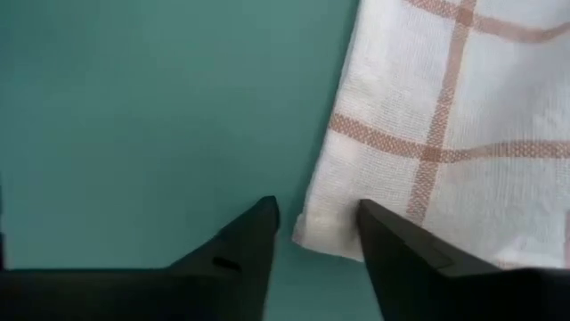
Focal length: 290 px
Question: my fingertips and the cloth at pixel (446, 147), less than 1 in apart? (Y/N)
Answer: N

